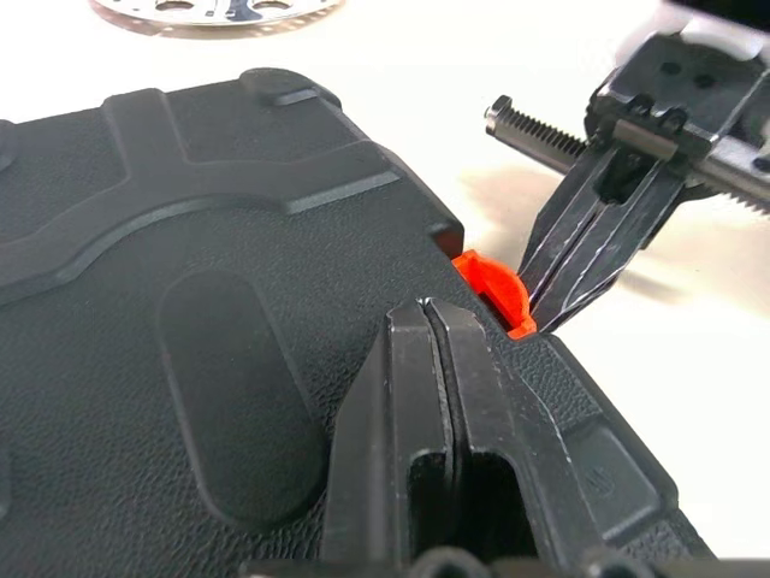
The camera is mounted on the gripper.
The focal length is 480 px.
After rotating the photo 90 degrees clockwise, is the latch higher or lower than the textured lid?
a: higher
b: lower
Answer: b
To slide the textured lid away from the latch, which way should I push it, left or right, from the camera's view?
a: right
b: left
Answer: b
